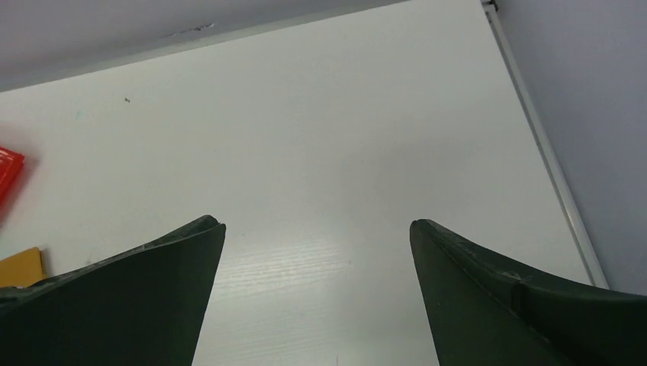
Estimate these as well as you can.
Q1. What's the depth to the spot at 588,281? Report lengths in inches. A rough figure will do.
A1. about 15 inches

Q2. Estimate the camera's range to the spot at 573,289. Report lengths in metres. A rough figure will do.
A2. about 0.07 metres

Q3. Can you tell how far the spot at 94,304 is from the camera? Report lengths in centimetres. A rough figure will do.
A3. about 6 centimetres

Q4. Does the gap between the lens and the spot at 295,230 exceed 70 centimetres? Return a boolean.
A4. false

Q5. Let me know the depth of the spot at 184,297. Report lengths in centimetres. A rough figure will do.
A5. about 11 centimetres

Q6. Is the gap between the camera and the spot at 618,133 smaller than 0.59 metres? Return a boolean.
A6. true

